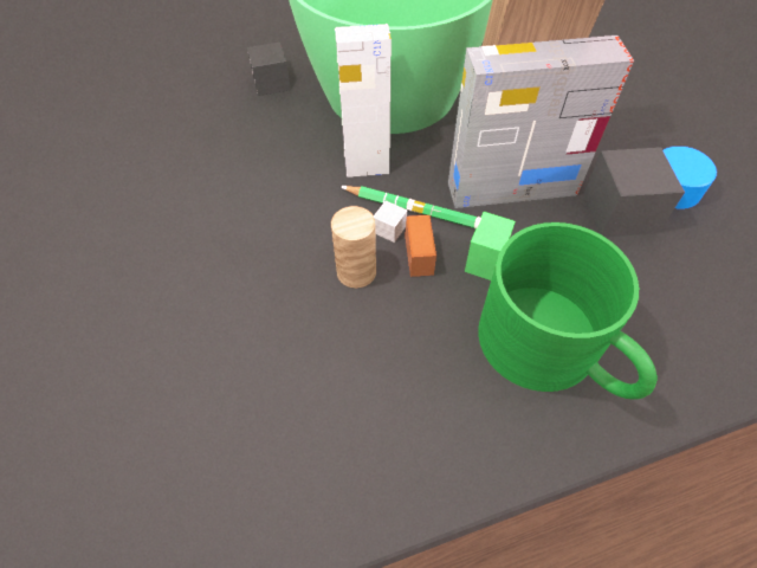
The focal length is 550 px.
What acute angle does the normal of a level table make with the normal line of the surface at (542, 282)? Around 89°
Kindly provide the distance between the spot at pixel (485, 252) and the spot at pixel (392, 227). Around 8.0 cm
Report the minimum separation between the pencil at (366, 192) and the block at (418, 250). Around 1.9 cm
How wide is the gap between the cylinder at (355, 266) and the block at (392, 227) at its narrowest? Around 2.7 cm
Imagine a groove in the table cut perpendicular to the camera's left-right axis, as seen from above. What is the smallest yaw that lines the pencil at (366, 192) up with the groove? Around 69°
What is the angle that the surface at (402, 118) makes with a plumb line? Around 16°
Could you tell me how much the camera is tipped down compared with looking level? Around 56°
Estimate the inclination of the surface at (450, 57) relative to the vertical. Around 11°
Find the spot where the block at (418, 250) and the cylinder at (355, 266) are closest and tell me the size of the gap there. Around 2.7 cm
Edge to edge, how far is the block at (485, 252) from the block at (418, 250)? Around 2.6 cm
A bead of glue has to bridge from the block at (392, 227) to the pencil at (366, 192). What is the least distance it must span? Around 1.1 cm
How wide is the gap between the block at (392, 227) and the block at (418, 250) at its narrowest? Around 0.5 cm
